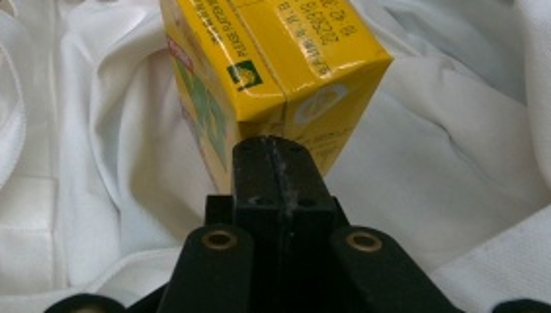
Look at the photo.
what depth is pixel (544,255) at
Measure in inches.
Roughly 4.0 inches
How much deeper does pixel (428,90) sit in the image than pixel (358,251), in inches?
Roughly 5.1 inches
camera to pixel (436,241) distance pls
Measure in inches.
Roughly 7.4 inches
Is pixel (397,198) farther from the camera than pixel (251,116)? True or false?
True
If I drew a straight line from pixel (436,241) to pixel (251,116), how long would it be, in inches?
Roughly 5.2 inches
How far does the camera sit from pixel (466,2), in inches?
Roughly 7.9 inches
